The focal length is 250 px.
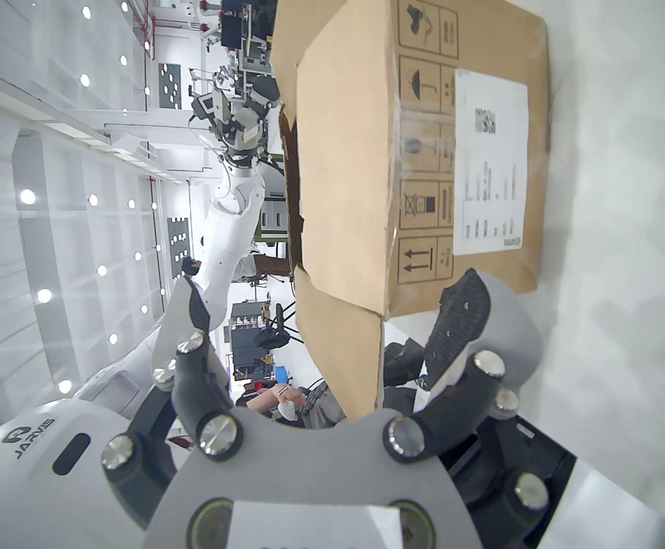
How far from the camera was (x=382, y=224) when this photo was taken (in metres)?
0.166

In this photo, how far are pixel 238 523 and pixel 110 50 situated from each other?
7.098 m

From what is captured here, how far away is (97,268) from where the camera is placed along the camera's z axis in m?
4.472

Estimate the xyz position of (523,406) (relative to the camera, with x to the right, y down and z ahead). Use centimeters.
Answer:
(20.0, 14.1, 23.0)

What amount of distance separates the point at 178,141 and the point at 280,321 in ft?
14.023

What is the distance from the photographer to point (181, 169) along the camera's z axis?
18.886 ft

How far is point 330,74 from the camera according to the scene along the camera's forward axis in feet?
0.660

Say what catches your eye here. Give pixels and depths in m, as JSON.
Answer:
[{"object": "labelled box wall", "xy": [415, 156], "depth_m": 0.163}]

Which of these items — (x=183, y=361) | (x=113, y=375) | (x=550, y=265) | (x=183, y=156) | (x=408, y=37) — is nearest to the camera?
(x=183, y=361)

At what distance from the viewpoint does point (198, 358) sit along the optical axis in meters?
0.080

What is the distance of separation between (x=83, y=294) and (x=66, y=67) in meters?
3.659

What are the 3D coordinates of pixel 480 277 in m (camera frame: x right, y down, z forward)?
(0.055, 0.004, 0.085)

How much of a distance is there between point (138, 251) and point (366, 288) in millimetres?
6969

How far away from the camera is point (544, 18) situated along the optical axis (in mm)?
175

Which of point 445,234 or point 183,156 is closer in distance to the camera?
point 445,234

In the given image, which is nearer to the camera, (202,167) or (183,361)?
(183,361)

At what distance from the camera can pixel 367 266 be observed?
7.32 inches

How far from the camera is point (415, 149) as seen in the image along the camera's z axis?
162 millimetres
